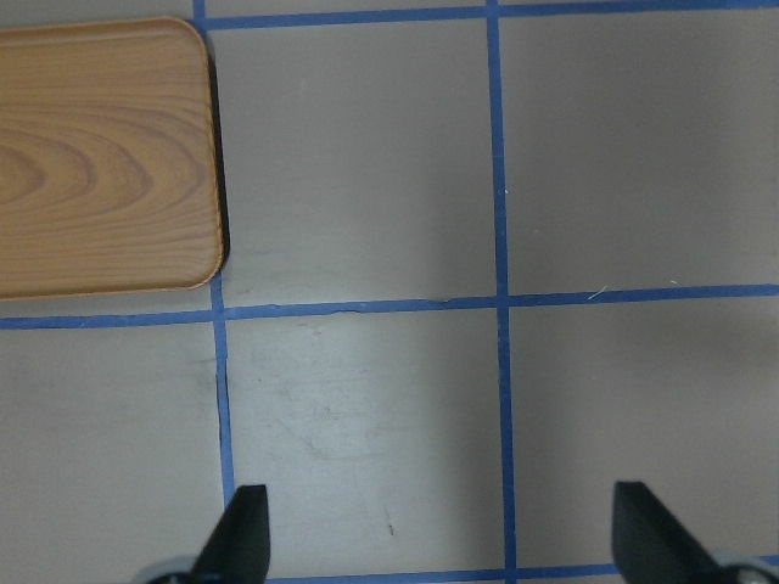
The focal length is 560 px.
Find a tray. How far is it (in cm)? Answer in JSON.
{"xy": [110, 185], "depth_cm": 47.1}
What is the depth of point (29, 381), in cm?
48.4
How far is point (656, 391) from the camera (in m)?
0.483
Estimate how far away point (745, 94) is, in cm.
46.8
